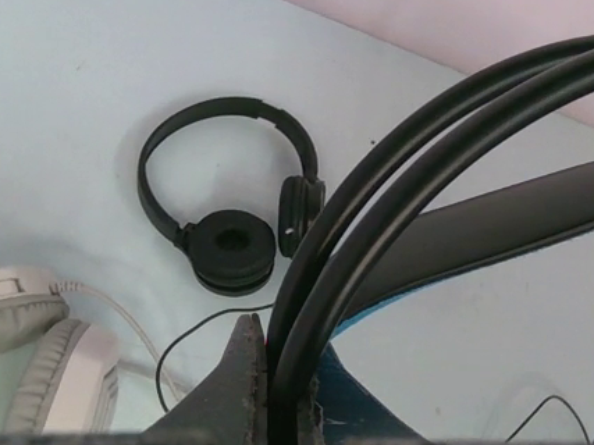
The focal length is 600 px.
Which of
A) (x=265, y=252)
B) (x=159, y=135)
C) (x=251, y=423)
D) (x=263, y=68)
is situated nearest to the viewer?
(x=251, y=423)

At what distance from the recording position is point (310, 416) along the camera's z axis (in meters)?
0.088

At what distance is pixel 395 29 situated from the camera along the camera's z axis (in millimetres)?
658

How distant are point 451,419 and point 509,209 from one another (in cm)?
42.4

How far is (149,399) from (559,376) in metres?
0.374

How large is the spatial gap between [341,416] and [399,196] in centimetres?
3.7

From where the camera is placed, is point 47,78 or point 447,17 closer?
point 47,78

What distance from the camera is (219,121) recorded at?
559mm

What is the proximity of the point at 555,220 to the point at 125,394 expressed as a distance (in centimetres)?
38.2

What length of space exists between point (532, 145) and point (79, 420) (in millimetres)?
547

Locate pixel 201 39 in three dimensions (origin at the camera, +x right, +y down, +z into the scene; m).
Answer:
(-0.094, -0.177, 0.593)

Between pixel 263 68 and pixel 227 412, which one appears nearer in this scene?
pixel 227 412

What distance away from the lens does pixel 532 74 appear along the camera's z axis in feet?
0.376

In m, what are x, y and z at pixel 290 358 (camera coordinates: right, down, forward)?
(-0.001, 0.023, 0.099)

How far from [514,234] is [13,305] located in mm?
319

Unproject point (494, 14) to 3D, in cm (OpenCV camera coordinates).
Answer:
(19.9, -20.9, 61.5)

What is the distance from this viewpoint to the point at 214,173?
53.4 centimetres

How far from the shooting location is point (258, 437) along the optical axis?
81 mm

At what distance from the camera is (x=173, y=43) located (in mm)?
581

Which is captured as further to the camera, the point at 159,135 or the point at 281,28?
the point at 281,28

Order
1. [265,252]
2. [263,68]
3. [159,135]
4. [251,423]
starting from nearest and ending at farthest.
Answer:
[251,423] → [265,252] → [159,135] → [263,68]

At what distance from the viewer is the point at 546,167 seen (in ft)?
2.163

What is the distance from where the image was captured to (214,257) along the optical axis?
1.494 feet
